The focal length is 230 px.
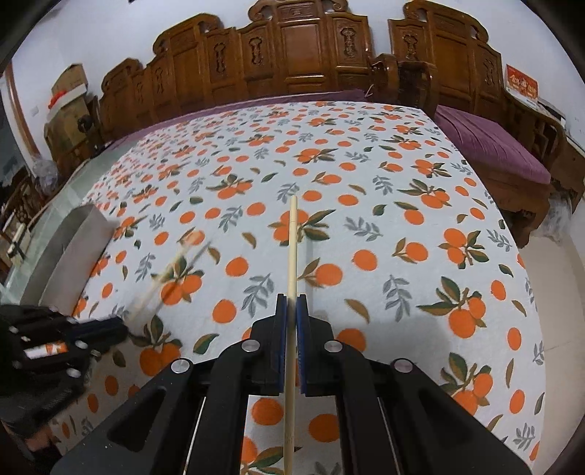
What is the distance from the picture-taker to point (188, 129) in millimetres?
495

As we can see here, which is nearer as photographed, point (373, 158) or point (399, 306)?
point (399, 306)

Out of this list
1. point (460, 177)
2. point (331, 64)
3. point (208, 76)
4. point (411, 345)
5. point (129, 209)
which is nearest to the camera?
point (411, 345)

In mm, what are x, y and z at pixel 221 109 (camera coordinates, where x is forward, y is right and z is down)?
(981, -364, -720)

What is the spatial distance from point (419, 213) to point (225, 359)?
0.219 metres

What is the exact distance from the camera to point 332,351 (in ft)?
0.251

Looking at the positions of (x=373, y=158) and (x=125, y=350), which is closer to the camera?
(x=125, y=350)

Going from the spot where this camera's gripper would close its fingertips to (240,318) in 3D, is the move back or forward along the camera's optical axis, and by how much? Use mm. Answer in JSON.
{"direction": "forward", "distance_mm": 33}

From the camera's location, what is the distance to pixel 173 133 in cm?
51.1

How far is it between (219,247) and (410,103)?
0.808m

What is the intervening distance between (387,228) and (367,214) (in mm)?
25

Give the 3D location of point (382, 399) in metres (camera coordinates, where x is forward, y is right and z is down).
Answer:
(0.064, 0.034, 0.056)

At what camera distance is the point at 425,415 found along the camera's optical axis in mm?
42

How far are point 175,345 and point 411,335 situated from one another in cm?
18.0

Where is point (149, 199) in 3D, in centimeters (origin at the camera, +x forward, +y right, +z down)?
(29.3, -21.8, -7.2)

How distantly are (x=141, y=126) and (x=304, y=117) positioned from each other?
1.533m

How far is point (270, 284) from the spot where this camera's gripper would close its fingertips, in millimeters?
52

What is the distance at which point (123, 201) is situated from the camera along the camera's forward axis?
315mm

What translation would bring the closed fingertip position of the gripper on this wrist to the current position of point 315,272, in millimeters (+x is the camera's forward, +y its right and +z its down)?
(50, 18, -15)

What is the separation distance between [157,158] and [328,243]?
17.17 inches

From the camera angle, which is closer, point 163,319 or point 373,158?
point 163,319

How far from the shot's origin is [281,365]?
0.243ft

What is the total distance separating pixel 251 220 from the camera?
22.8 centimetres

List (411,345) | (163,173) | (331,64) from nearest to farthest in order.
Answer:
(411,345)
(163,173)
(331,64)

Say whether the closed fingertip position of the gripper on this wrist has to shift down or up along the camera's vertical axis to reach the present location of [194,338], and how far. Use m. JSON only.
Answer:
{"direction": "down", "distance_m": 0.035}

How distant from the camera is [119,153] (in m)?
0.561

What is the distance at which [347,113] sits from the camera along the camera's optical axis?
40.6 cm
